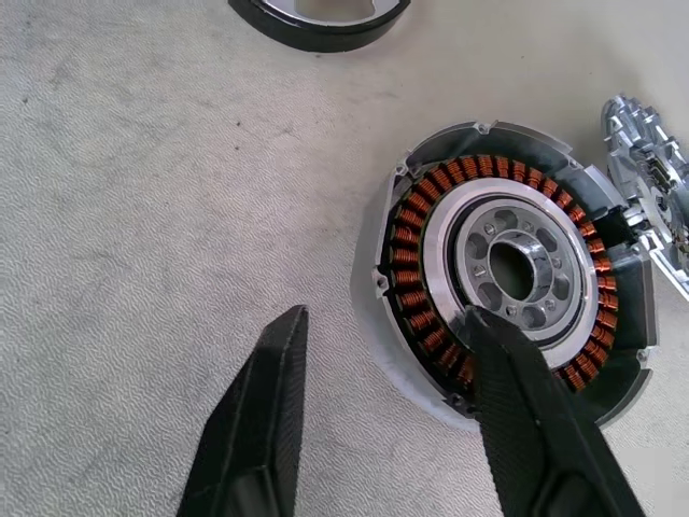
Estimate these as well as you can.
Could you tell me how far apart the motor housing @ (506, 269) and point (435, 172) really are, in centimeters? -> About 3.4cm.
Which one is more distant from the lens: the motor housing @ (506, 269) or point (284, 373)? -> The motor housing @ (506, 269).
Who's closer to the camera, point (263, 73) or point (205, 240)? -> Point (205, 240).
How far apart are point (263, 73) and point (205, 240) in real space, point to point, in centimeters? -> About 6.4cm.
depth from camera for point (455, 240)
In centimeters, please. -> About 11.4cm.
